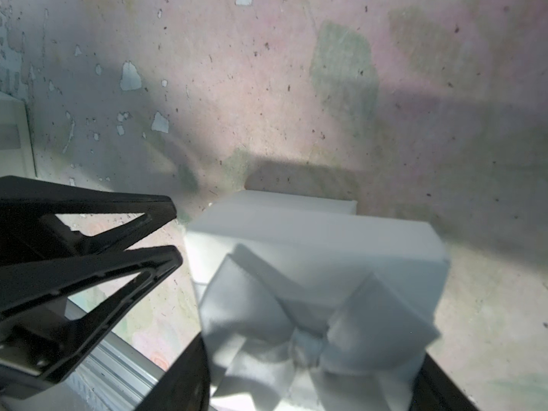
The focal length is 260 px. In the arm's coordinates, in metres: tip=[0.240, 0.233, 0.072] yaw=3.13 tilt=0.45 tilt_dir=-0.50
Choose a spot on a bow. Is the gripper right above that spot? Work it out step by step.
Bow: pixel (245, 320)
Going straight down, the gripper lands at: (298, 339)
Offset right in the picture ~ -0.005 m
Offset up in the picture ~ 0.024 m
Picture right, in the arm's axes = (cos(yaw), sin(yaw)) = (cos(3.13), sin(3.13)) = (-1.000, 0.012)
Picture up, in the arm's axes = (-sin(yaw), cos(yaw)) = (-0.012, -1.000)
Move = offset right * picture right + offset up * picture up = -0.005 * (-1.000, 0.012) + 0.024 * (-0.012, -1.000) = (0.005, -0.024) m
New position = tip + move = (0.240, 0.233) + (0.005, -0.024) = (0.245, 0.209) m
Distance to move = sqrt(0.005**2 + (-0.024)**2) = 0.025 m
Lined up (within 0.02 m)? 0.025 >= 0.02, so no
